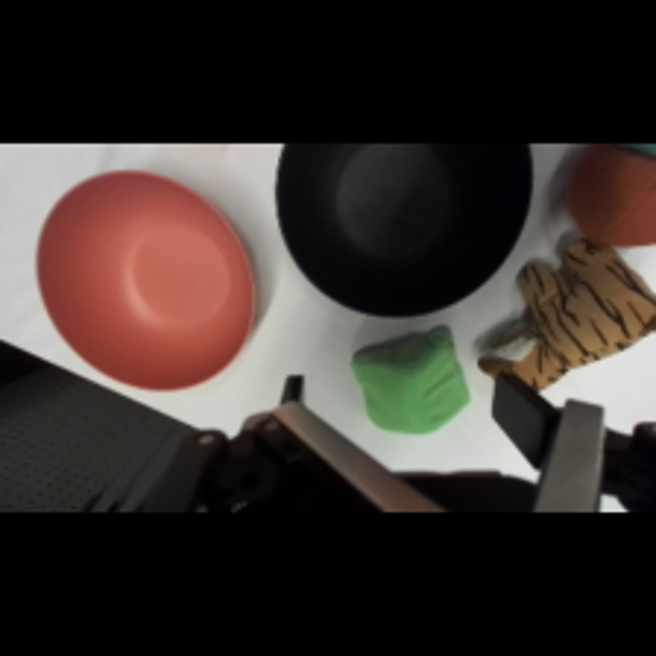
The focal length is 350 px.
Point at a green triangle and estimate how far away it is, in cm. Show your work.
Position in the image: (414, 379)
Opposite edges: (363, 399), (461, 370)
Apparent size = √((461 - 363)² + (399 - 370)²) = 102 px
True size ≈ 9.4 cm
Depth = focal length × true size / apparent size = 350 × 9.4 / 102 = 32.3 cm
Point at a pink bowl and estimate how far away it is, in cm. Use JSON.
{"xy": [147, 279], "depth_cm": 33.5}
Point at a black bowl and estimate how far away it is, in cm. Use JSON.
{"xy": [402, 221], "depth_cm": 30.6}
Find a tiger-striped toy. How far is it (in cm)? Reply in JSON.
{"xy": [587, 314], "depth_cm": 26.3}
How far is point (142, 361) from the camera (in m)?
0.32
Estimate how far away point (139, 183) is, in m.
0.27
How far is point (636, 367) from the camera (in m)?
0.34
